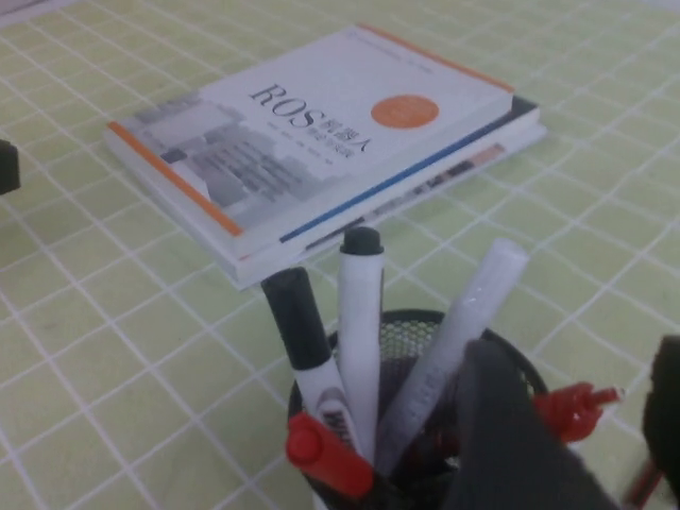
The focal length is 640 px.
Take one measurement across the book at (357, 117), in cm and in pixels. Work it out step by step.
Actual size ≈ 27.5 cm
Endpoints: (159, 198), (473, 71)
Apparent size = √((473 - 159)² + (198 - 71)²) = 339 px
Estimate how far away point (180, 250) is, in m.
0.444
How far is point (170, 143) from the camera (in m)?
0.481
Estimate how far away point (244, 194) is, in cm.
42.7
